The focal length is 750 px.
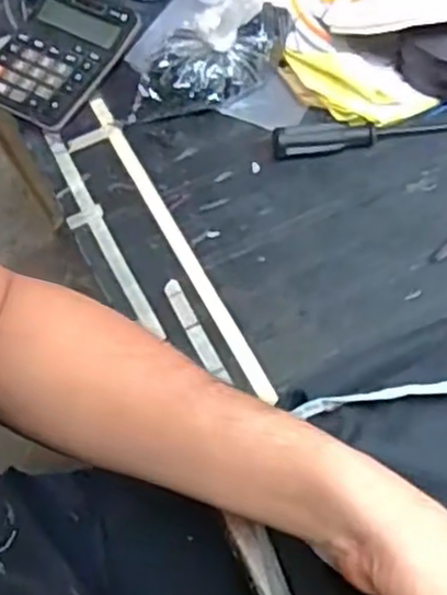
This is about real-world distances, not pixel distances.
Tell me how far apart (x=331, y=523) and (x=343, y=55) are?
45.3 cm

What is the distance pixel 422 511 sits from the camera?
0.357m

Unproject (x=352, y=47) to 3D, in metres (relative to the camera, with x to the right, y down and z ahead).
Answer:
(0.113, -0.218, 0.673)

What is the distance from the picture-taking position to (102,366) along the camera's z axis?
1.354ft

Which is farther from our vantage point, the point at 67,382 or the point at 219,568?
the point at 219,568

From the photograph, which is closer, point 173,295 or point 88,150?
point 173,295

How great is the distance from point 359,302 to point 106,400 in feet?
0.823

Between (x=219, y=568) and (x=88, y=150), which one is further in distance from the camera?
(x=88, y=150)

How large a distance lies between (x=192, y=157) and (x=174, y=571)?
347 mm

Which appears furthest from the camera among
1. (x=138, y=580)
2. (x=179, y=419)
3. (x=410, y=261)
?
(x=410, y=261)

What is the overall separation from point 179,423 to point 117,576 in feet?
0.649

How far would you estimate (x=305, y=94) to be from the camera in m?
0.694

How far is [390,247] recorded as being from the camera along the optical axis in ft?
2.005

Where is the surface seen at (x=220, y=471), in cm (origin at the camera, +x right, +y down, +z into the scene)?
(-0.1, 9.3, 39.6)

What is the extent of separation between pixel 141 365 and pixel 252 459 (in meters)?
0.081

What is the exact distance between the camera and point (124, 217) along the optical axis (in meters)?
0.645

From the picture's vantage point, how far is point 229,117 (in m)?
0.692

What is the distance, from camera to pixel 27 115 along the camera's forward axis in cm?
68.7

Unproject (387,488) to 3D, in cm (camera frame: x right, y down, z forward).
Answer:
(8.0, 9.3, 36.3)

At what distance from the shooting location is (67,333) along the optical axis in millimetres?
425

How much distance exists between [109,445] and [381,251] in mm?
294

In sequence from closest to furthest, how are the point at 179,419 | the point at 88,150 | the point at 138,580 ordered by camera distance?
1. the point at 179,419
2. the point at 138,580
3. the point at 88,150

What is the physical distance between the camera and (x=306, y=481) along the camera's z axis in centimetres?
37.2
